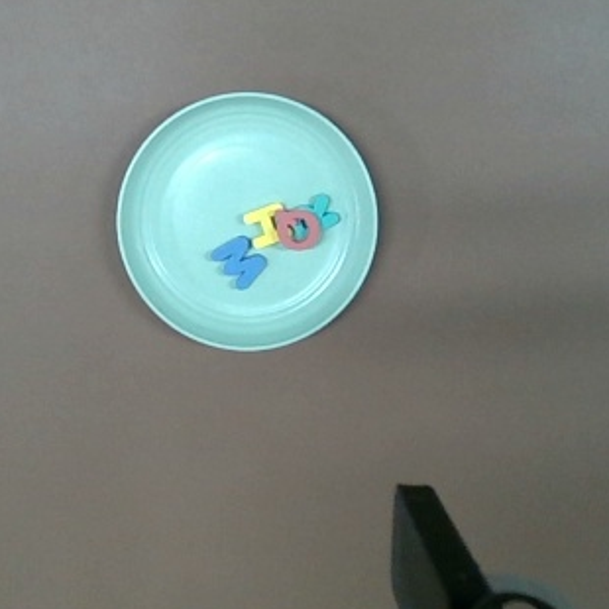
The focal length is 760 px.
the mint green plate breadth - 19.9 centimeters
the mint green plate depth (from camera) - 59.7 centimeters
